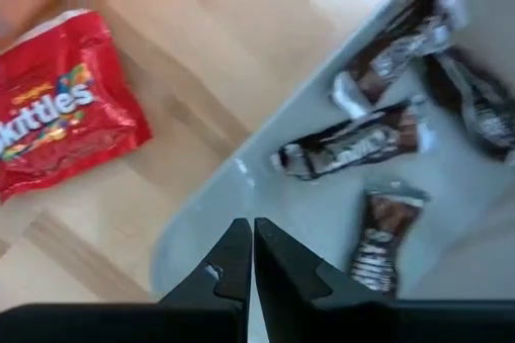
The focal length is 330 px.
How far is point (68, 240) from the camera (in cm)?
17.3
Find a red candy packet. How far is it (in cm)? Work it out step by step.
Location: (48, 107)
Opposite edges: (18, 40), (77, 173)
Span in pixels = √((77 − 18)² + (173 − 40)²) = 145 px
Physical span ≈ 7.1 cm
Depth = focal length × physical span ÷ span in pixels = 330 × 7.1 ÷ 145 = 16.2 cm
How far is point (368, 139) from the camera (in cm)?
16.5
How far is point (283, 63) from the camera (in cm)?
17.9
